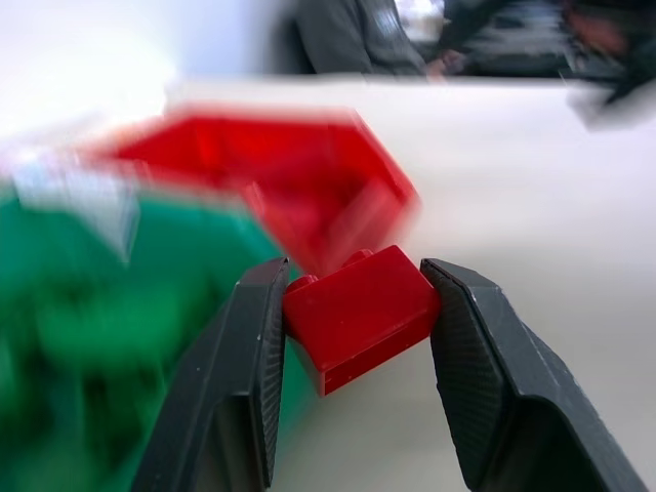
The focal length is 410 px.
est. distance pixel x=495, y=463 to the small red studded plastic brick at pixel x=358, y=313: 0.037 metres
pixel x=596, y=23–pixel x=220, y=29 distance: 0.789 metres
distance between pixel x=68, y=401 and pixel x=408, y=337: 0.152 metres
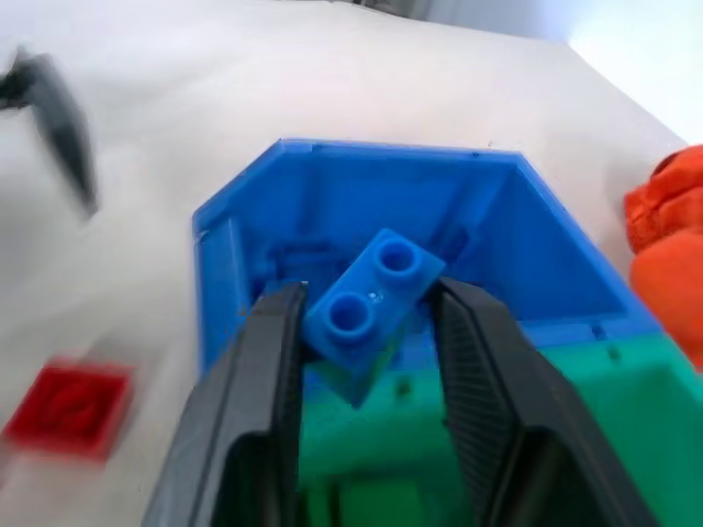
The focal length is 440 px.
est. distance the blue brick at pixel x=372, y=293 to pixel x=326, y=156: 0.121 metres
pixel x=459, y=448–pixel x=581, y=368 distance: 0.097 metres
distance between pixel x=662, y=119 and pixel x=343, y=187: 0.603 metres
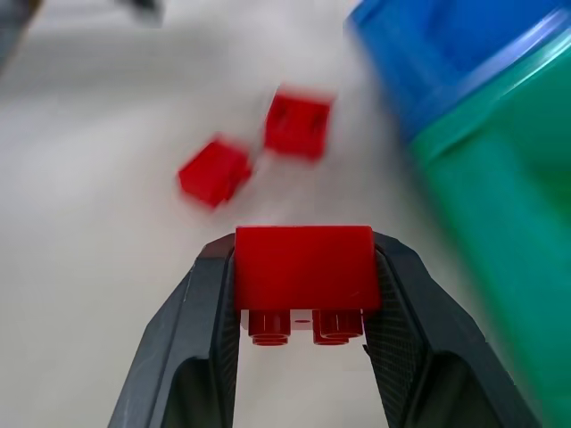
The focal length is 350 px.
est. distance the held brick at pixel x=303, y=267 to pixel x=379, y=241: 0.020 metres
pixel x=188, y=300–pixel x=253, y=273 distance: 0.017 metres
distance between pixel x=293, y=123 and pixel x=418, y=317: 0.144 metres
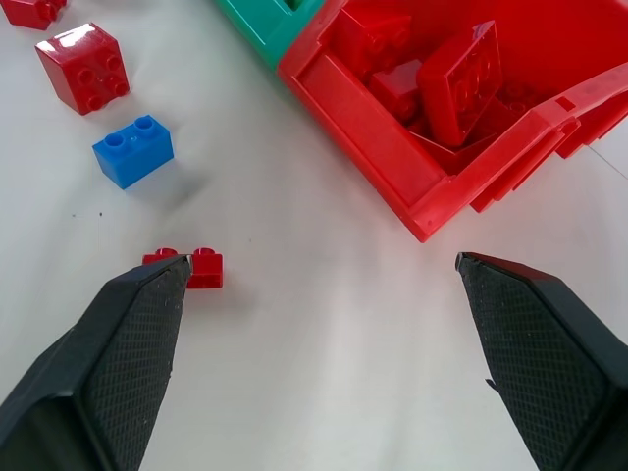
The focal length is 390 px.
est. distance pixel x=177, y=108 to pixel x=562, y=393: 0.229 metres
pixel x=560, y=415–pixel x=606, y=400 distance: 0.010 metres
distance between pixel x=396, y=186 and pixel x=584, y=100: 0.086 metres
